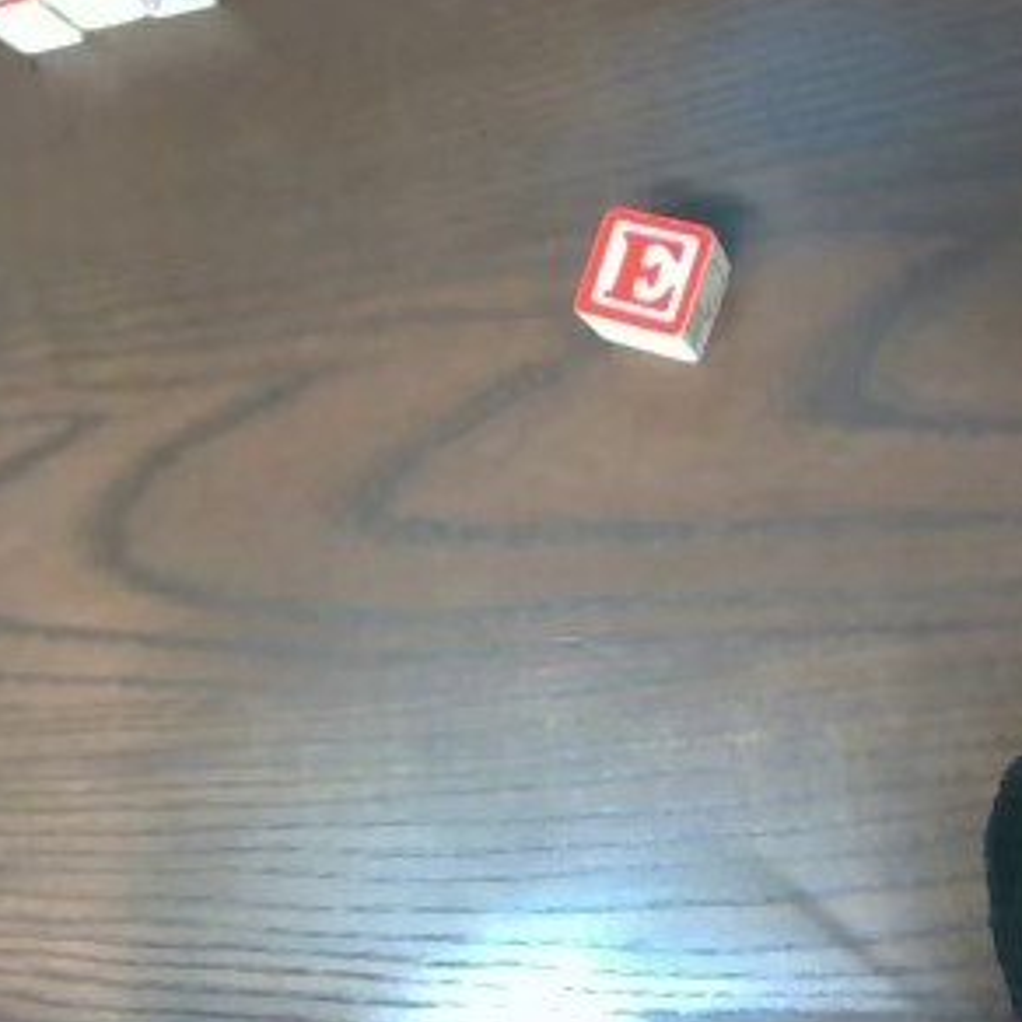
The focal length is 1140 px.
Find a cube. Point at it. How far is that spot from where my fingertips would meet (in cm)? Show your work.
Where the fingertips would meet: at (417, 849), depth ≈ 9.5 cm
Cube: at (652, 292), depth ≈ 29.3 cm
Forward = object depth − fingertip depth = 29.3 − 9.5 = 19.8 cm
Right of the fingertips ≈ 6.0 cm
Down from the fingertips ≈ -7.1 cm
Distance = √(forward² + right² + down²) = √(19.8² + 6.0² + (-7.1)²) = 21.9 cm
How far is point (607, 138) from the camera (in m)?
0.337
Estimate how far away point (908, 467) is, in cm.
29.0
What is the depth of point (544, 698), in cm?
31.7
